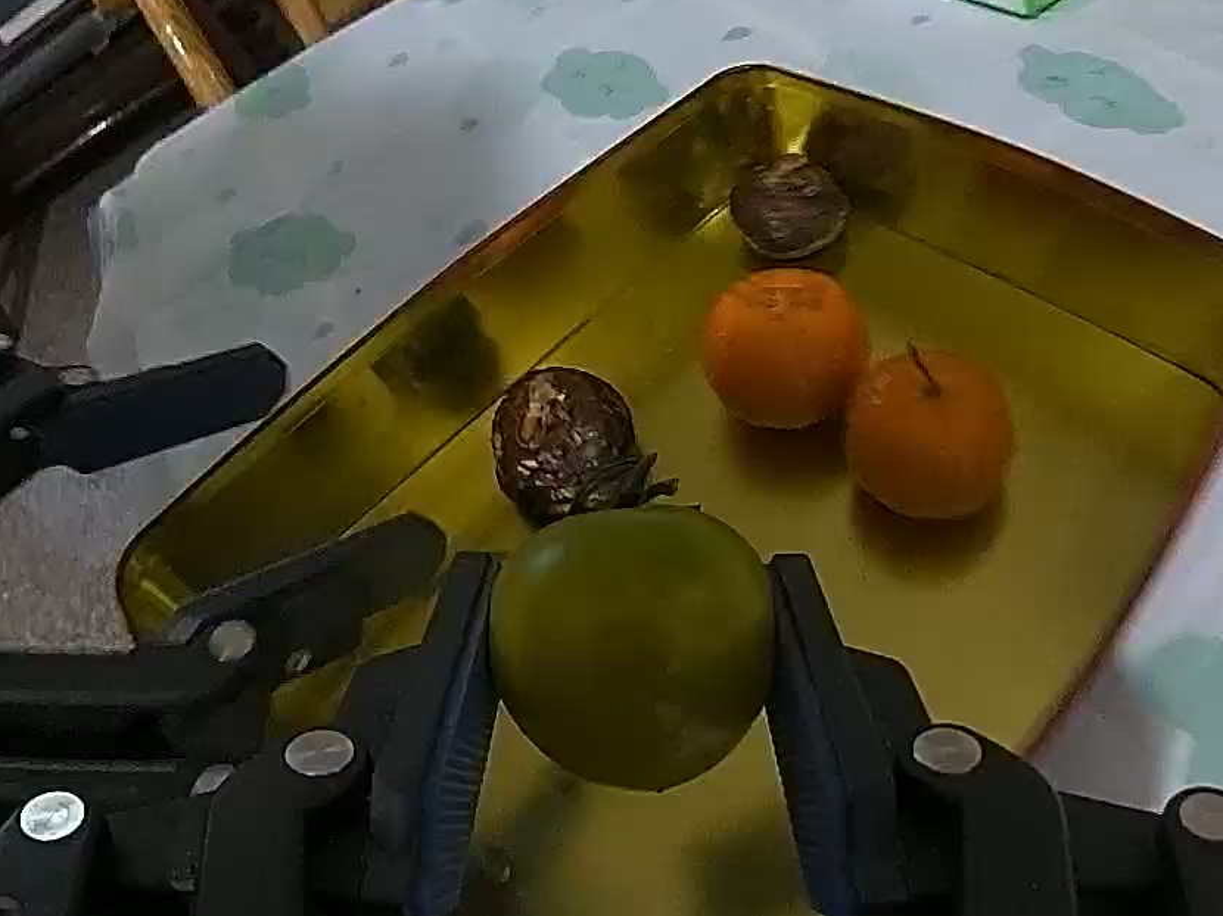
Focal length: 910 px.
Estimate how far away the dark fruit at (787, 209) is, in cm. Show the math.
True size ≈ 3.3 cm
Opposite edges: (739, 231), (837, 187)
Size in pixels = sqrt((837 - 739)^2 + (231 - 187)^2) = 107 px
Depth = focal length * true size / size in pixels = 910 * 3.3 / 107 = 28.1 cm
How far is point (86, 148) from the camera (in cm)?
189.5
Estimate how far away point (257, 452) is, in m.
0.21
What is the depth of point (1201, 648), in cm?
16.4
